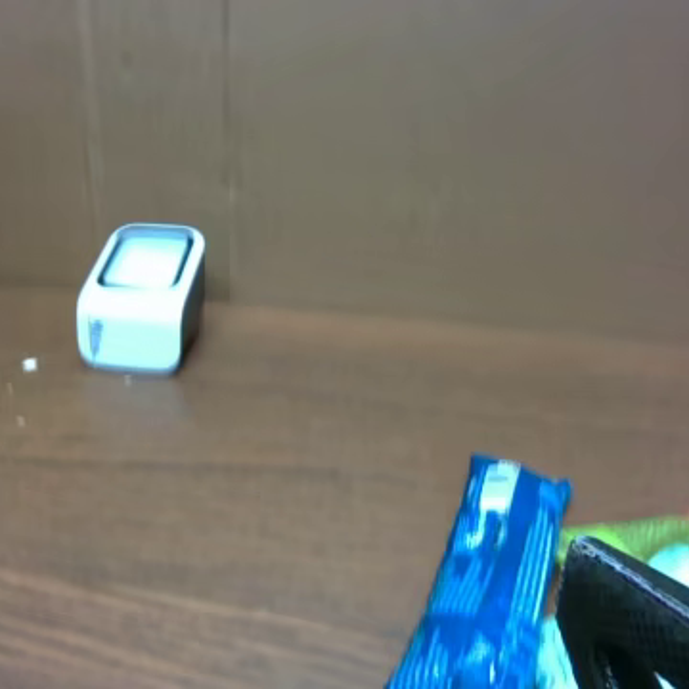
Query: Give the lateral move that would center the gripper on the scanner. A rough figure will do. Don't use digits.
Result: Left by ninety-two millimetres.
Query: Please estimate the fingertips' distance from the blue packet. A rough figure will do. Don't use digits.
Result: Two hundred forty-five millimetres.
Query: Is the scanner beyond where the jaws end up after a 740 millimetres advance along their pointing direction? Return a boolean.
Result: False
